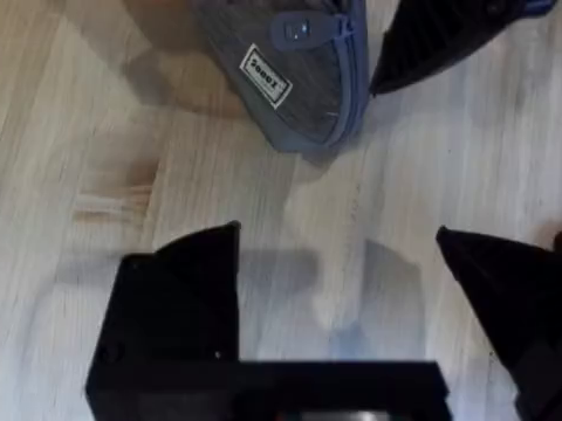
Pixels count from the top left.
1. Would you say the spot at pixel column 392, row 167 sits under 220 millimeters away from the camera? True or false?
False.
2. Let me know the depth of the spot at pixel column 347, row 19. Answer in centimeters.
21.8
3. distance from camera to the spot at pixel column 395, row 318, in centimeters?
29.5
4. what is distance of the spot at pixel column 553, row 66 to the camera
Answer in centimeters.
35.8
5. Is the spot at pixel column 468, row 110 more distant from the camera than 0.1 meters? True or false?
True.
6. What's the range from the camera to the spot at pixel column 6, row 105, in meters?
0.274
